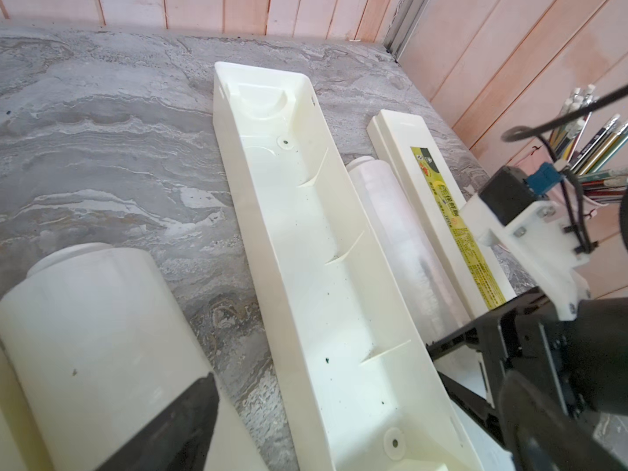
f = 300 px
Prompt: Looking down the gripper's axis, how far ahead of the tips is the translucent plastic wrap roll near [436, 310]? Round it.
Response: 14 cm

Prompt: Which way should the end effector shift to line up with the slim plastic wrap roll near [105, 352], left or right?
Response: left

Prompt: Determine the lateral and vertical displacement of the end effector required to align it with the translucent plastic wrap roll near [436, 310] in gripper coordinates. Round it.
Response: right: 7 cm, down: 10 cm

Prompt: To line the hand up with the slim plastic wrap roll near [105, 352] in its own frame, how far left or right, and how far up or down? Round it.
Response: left: 11 cm, down: 2 cm

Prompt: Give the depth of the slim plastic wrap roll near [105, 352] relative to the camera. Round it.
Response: 13 cm

